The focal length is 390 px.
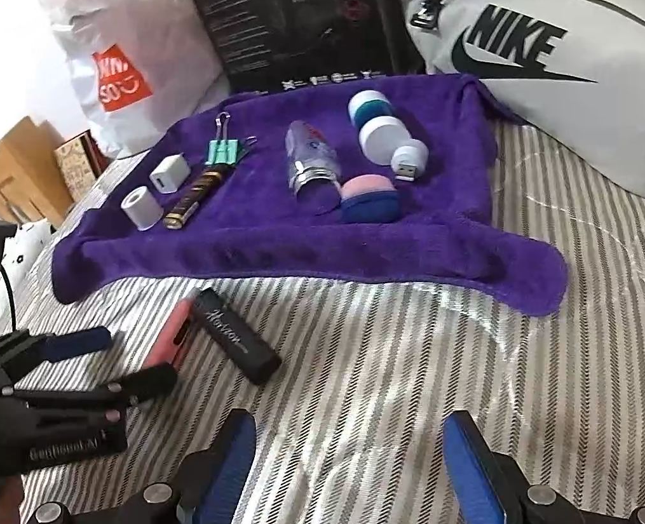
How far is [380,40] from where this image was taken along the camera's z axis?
14.46 inches

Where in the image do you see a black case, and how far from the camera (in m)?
[234, 335], 0.212 m

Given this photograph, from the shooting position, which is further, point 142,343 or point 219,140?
point 219,140

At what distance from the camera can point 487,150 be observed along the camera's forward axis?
23.7cm

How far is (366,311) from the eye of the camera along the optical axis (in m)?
0.21

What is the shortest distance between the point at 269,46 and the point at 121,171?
266mm

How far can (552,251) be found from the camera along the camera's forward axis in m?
0.16

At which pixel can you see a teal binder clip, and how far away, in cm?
[223, 150], 36.3 cm

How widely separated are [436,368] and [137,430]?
0.575 ft

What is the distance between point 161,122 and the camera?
461mm

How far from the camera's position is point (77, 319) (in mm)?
300

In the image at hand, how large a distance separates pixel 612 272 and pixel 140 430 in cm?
28.9

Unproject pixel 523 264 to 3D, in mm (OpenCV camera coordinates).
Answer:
(92, -1, 164)

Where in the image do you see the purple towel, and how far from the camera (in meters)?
(277, 247), 0.221 meters

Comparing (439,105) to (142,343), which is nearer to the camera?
(142,343)

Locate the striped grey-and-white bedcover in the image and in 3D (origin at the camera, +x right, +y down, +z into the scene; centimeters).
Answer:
(596, 362), at (12.9, 4.3, 14.7)

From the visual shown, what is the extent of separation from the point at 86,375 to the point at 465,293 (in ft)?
0.87

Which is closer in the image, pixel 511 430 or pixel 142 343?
pixel 511 430

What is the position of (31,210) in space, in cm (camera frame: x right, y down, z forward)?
(-89.8, -19.5, 96.2)

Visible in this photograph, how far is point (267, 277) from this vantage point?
0.25m

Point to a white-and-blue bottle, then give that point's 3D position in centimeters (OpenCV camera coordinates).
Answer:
(372,124), at (3.4, -9.9, 26.8)

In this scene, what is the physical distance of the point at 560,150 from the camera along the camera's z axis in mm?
256
